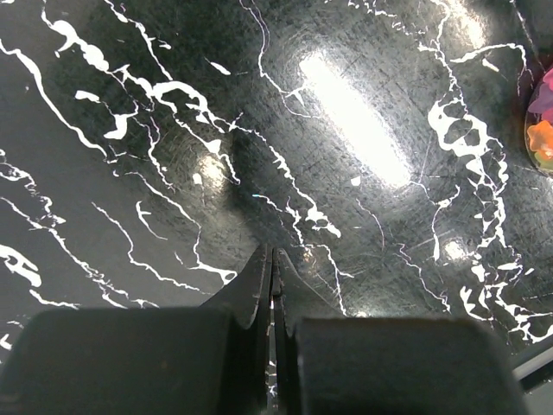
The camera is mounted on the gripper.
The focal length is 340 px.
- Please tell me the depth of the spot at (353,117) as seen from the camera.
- 181 millimetres or so.
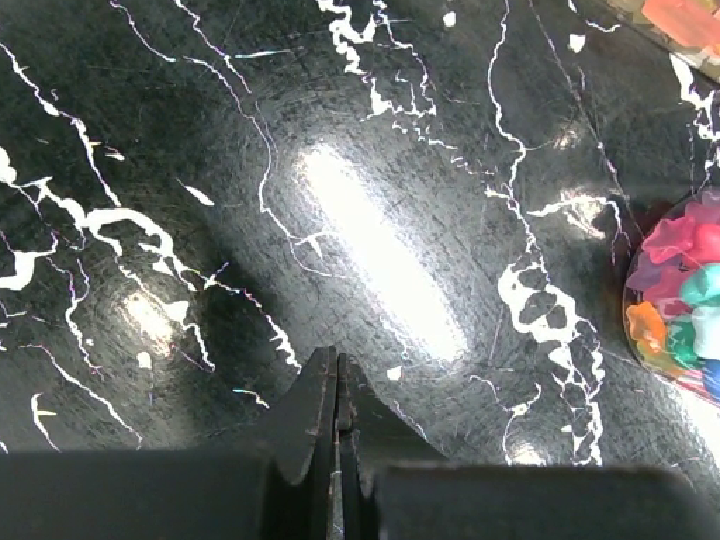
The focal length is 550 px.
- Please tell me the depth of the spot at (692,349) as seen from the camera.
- 196 millimetres or so.
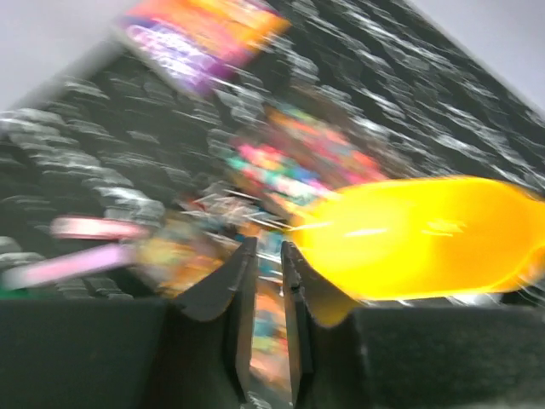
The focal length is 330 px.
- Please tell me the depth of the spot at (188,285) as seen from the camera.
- 384 millimetres or so.
